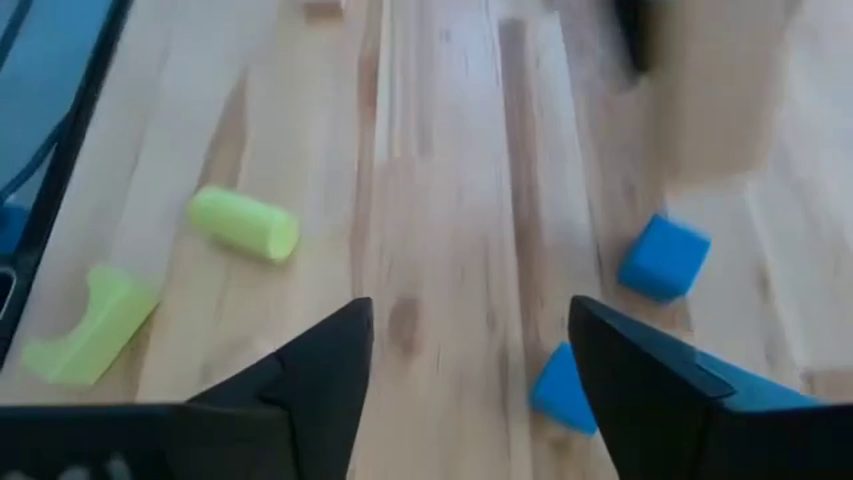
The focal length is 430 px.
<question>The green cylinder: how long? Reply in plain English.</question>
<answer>Somewhere around 0.068 meters.</answer>
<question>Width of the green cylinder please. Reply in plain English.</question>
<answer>0.031 meters</answer>
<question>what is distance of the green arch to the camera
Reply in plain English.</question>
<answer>Somewhere near 0.232 meters.</answer>
